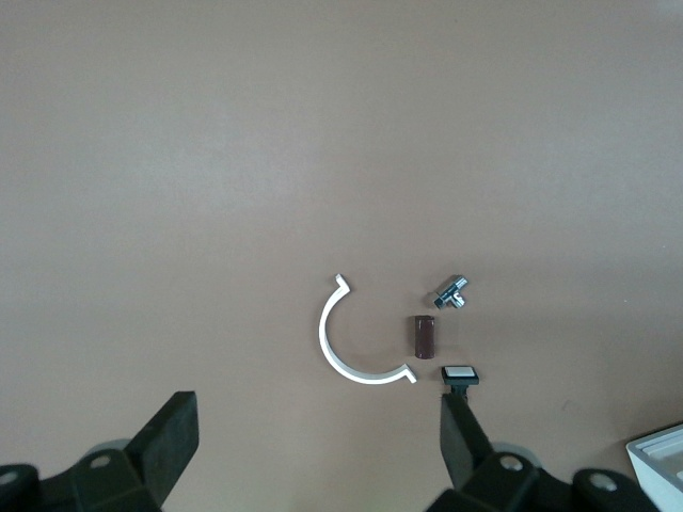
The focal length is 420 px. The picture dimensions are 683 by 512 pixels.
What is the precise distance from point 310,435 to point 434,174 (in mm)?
457

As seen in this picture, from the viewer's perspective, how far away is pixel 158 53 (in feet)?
1.990

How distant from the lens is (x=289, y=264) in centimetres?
63.7

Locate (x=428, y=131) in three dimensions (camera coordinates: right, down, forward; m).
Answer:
(0.122, -0.189, 0.605)

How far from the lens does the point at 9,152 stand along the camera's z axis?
0.633m

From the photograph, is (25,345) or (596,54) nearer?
(596,54)

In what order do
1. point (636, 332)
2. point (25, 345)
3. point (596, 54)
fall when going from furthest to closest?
point (25, 345)
point (636, 332)
point (596, 54)

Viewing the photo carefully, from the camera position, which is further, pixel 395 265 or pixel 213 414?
pixel 213 414

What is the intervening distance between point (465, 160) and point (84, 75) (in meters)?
0.583

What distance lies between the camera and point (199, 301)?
2.133 ft

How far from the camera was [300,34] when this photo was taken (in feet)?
1.955

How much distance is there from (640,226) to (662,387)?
255mm

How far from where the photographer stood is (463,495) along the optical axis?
0.091 meters

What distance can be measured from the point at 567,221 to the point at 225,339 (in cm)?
55.3

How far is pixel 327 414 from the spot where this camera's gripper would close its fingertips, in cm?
53.3

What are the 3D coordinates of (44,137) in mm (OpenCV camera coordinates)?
(-461, -190, 628)

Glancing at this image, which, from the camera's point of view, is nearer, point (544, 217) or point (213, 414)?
point (544, 217)

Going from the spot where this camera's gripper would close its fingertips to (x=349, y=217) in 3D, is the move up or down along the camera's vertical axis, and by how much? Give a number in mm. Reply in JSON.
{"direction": "up", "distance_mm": 128}

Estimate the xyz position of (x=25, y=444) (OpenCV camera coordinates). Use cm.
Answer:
(-53.8, 30.9, 69.1)

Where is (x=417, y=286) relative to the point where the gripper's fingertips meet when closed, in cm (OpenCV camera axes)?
(12.2, -2.3, 46.8)

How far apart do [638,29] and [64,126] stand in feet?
2.788

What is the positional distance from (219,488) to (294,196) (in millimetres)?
499

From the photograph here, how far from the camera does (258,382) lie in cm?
66.2

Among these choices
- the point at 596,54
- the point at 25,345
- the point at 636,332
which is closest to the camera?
the point at 596,54

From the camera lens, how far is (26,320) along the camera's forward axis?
0.665 m

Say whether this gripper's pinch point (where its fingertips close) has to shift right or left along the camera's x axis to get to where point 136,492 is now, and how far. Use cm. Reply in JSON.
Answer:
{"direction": "left", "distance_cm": 3.5}

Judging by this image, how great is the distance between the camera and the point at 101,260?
25.54 inches
